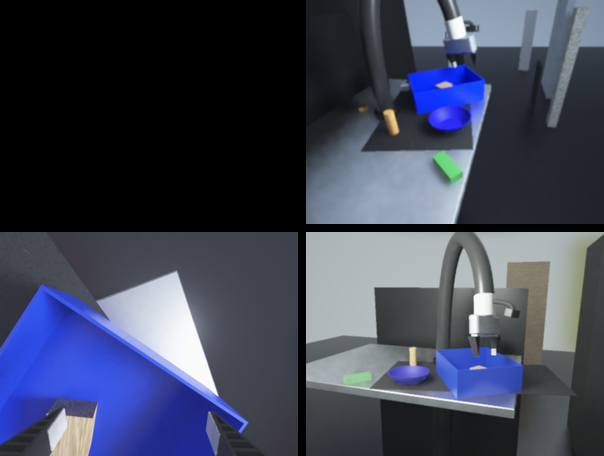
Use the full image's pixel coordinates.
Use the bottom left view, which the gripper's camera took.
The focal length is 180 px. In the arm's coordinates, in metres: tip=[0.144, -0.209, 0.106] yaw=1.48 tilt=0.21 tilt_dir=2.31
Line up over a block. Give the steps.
Block: pixel (76, 427)
Spot straight below the gripper: (131, 372)
Error right in the image ≈ -0.060 m
Error up in the image ≈ -0.048 m
Image right, in the arm's axes = (cos(yaw), sin(yaw)) = (cos(1.48), sin(1.48)) = (0.091, 0.996)
Image up, in the arm's axes = (-sin(yaw), cos(yaw)) = (-0.996, 0.091)
Move = error right × image right + error up × image up = -0.060 × (0.091, 0.996) + (-0.048) × (-0.996, 0.091) = (0.042, -0.064) m
Target = tip + move = (0.144, -0.209) + (0.042, -0.064) = (0.186, -0.273) m
Distance to move = √(0.042² + (-0.064)²) = 0.077 m
Lined up before moving (within 0.02 m)? 0.077 ≥ 0.02, so no
